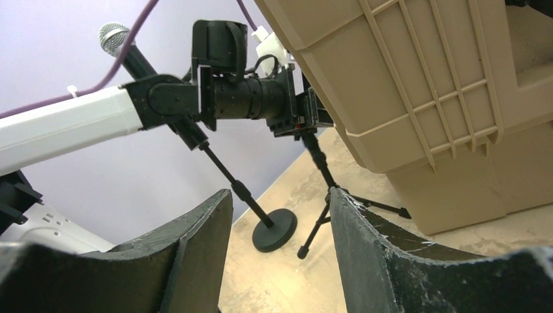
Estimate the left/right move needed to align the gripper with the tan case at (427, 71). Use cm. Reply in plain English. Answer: Looks like 10.6 centimeters right.
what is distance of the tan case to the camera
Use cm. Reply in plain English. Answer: Close to 20.0 centimeters.
